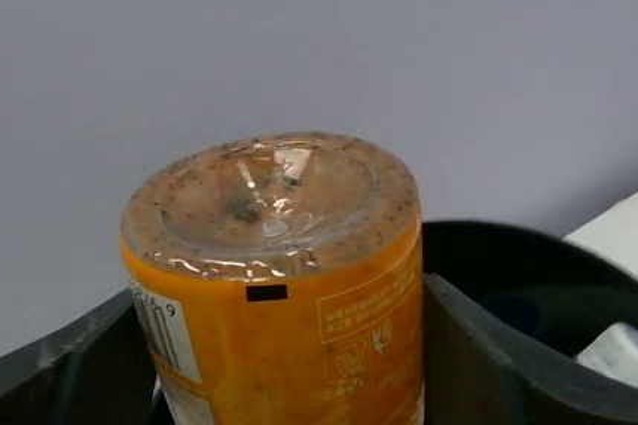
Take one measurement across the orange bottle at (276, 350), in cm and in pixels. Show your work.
Actual size ≈ 5.7 cm
Edges: (150, 351), (421, 349)
Size in pixels = sqrt((421 - 150)^2 + (351 - 349)^2) = 271 px
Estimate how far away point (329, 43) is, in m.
0.41
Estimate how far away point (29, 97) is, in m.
0.36
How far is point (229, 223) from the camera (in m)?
0.12
